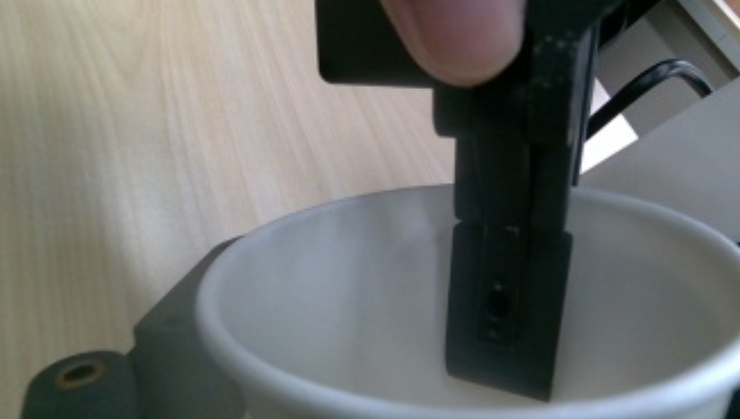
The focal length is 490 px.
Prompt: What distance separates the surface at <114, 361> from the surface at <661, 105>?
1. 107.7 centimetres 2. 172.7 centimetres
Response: 2. 172.7 centimetres

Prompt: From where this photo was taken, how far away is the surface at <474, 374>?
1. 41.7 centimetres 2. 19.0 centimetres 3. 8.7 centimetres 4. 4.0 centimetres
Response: 3. 8.7 centimetres

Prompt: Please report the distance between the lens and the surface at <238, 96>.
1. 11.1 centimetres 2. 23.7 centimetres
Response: 2. 23.7 centimetres

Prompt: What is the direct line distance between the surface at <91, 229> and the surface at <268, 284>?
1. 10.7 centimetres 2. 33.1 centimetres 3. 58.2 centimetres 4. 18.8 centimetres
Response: 1. 10.7 centimetres

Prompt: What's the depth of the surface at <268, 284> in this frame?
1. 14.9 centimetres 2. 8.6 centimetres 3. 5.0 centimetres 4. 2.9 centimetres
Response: 2. 8.6 centimetres

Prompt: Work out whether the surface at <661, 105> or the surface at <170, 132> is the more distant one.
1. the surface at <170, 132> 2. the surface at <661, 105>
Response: 2. the surface at <661, 105>

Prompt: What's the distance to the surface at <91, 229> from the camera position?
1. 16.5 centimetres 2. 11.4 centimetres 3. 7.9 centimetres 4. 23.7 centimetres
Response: 1. 16.5 centimetres

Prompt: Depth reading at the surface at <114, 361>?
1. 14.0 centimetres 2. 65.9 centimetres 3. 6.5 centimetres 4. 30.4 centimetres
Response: 3. 6.5 centimetres

